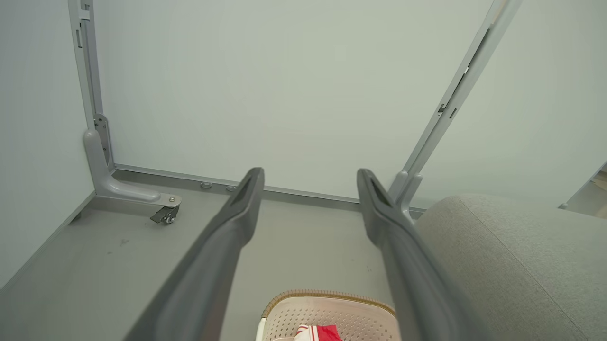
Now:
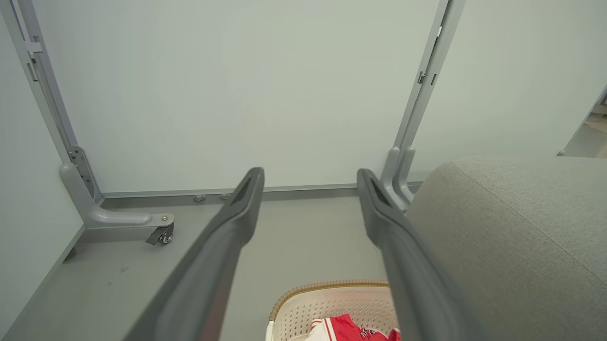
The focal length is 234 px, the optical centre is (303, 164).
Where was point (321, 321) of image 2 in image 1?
[308, 327]
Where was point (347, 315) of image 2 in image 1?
[333, 326]
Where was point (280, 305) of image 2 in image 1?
[274, 305]
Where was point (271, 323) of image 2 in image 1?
[263, 320]
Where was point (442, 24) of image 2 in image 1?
[470, 63]
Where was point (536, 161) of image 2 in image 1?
[539, 211]
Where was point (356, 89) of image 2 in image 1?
[378, 109]
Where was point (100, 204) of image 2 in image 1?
[112, 174]
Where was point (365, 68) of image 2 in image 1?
[390, 91]
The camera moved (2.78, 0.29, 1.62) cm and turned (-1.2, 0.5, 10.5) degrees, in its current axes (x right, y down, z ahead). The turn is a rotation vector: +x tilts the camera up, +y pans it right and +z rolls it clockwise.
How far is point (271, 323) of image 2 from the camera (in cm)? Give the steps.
In image 1: (263, 320)
Lens distortion: small
Without the rotation = (263, 320) rotated by (1.2, -0.5, -10.5) degrees = (290, 318)
Disparity in x = 290 - 271 = 19 px
Pixels from centre = 290 - 303 = -13 px
Depth = (focal length * move right - pixels from centre * move ahead) / disparity = (234 * 2.78 - (-13) * 1.62) / 19 = (650.52 - (-21.06)) / 19 = 671.58 / 19 = 35.3 cm
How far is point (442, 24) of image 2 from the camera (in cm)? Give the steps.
In image 1: (470, 63)
Lens distortion: small
Without the rotation = (470, 63) rotated by (1.2, -0.5, -10.5) degrees = (447, 29)
Disparity in x = 447 - 442 = 5 px, too small to triangulate
Estimated depth ≈ 62.8 cm
